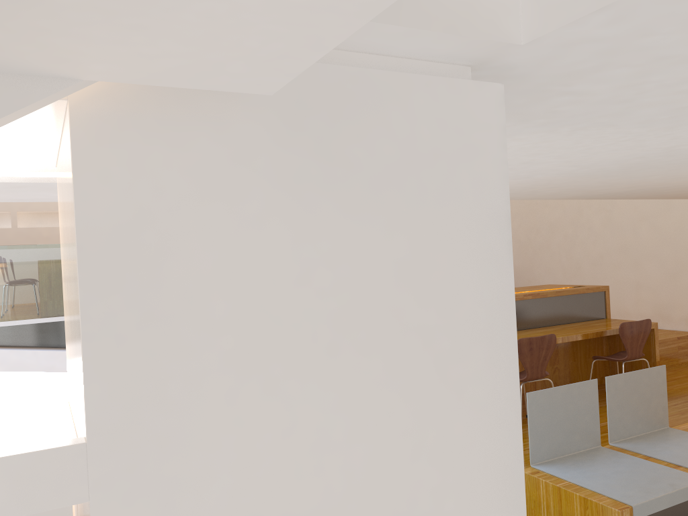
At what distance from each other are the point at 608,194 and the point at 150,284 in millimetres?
2630

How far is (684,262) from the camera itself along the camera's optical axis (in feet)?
21.4

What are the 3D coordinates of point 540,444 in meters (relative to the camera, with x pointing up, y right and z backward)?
(-0.85, 0.90, -2.72)

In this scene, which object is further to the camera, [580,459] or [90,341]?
[580,459]

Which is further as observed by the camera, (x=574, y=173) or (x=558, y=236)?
(x=558, y=236)

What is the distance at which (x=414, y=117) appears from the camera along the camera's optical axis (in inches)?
25.3

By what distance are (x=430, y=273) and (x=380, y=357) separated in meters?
0.11

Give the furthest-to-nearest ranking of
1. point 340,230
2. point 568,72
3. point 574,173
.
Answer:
point 574,173 > point 568,72 > point 340,230

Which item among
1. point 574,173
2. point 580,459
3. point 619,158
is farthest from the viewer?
point 580,459

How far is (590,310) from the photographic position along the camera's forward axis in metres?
5.64

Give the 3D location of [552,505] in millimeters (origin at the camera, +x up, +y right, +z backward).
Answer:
(-1038, 875, -2499)

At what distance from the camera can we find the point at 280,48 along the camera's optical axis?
406 mm

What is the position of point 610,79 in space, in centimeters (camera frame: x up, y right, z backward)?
(24, 36, -81)

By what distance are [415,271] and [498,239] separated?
0.12m

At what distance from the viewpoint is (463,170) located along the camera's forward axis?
2.20 ft

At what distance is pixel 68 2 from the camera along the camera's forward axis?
319 millimetres

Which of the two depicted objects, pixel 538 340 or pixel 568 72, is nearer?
pixel 568 72

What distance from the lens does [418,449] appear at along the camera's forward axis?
0.64 metres

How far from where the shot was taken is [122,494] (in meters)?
0.50

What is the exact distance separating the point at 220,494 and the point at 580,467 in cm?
251

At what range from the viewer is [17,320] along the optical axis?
239 inches

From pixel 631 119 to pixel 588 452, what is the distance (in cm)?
219

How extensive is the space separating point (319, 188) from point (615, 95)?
565mm
